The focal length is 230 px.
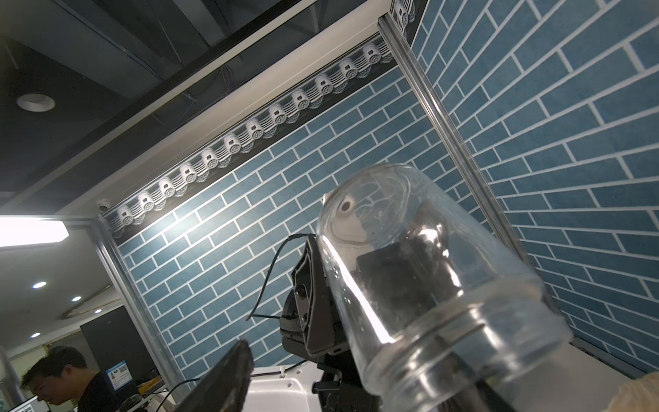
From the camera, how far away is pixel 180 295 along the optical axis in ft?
2.446

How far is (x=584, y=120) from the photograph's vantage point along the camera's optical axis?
14.26 inches

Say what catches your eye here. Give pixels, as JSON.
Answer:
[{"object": "jar", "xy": [428, 284]}]

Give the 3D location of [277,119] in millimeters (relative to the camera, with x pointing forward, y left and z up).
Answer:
(716, 172, 271)

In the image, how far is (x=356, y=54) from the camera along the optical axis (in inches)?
27.31

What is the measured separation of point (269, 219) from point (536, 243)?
0.724m

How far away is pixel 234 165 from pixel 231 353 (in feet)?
2.390

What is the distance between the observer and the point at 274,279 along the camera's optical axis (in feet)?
2.339

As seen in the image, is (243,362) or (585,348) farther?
(585,348)

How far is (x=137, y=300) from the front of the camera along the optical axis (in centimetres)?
75.1

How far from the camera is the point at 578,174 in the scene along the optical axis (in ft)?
1.345

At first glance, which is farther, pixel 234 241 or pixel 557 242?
pixel 234 241

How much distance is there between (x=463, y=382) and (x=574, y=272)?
0.685m

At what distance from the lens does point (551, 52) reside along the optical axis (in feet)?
1.166

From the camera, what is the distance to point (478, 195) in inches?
25.53

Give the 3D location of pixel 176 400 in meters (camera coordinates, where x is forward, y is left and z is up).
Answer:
(0.725, 0.492, -0.546)

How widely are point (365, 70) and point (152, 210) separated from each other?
2.614 ft

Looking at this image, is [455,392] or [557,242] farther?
[557,242]
